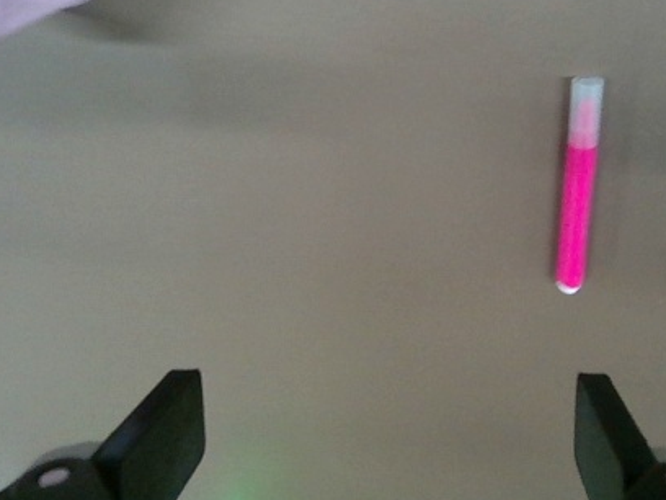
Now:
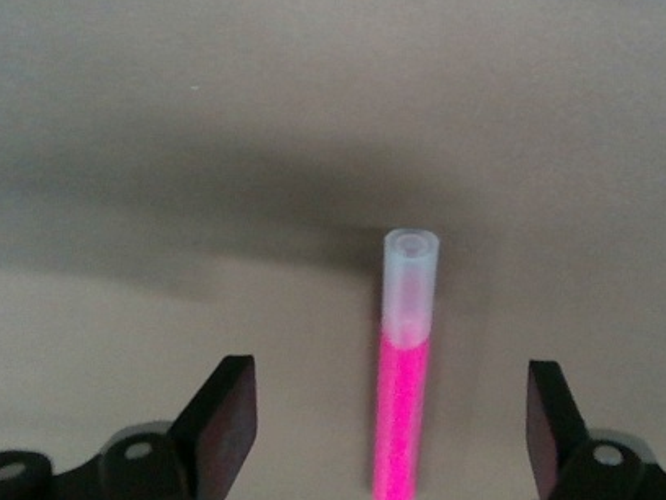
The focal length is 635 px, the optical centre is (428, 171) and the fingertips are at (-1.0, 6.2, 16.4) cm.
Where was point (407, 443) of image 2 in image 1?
[582, 221]
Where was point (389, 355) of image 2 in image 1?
[572, 156]
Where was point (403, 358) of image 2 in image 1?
[581, 157]
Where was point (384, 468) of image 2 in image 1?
[566, 242]
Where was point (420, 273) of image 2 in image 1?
[593, 98]
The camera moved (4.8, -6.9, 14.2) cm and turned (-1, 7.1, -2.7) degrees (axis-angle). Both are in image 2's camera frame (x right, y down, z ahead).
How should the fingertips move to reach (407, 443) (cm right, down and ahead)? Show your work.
Same point in image 1: (582, 221)
Lens distortion: small
With the camera's turn undone = (582, 221) rotated by (1, -7.1, 2.7) degrees = (498, 214)
Disparity in y = 214 - 443 = -229 px
Pixels from centre = 214 - 171 = 43 px
Depth = (focal length × move down - pixels from centre × move ahead) / disparity = (635 × (-6.9) - 43 × 14.2) / (-229) = (-4381.5 - 610.6) / (-229) = -4992.1 / (-229) = 21.8 cm
Right of the camera = (x - centre x) × depth / focal length = (407 - 428) × 21.8 / 635 = -0.7 cm
Down from the camera = (y - centre y) × depth / focal length = (443 - 171) × 21.8 / 635 = 9.3 cm
Offset = (right, down, depth) - fingertips = (-0.7, 9.3, 21.8) - (-1.0, 6.2, 16.4) = (0.3, 3.1, 5.4) cm
Would closing now pinch that exact spot? no
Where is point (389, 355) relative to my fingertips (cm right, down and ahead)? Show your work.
Same point in image 1: (572, 156)
Lens distortion: small
With the camera's turn undone = (572, 156) rotated by (1, -7.1, 2.7) degrees = (492, 150)
Disparity in y = 150 - 355 = -205 px
Pixels from centre = 150 - 171 = -21 px
Depth = (focal length × move down - pixels from centre × move ahead) / disparity = (635 × (-6.9) - (-21) × 14.2) / (-205) = (-4381.5 - (-298.2)) / (-205) = -4083.3 / (-205) = 19.9 cm
Right of the camera = (x - centre x) × depth / focal length = (389 - 428) × 19.9 / 635 = -1.2 cm
Down from the camera = (y - centre y) × depth / focal length = (355 - 171) × 19.9 / 635 = 5.8 cm
Offset = (right, down, depth) - fingertips = (-1.2, 5.8, 19.9) - (-1.0, 6.2, 16.4) = (-0.2, -0.4, 3.5) cm
Would closing now pinch that exact spot? no
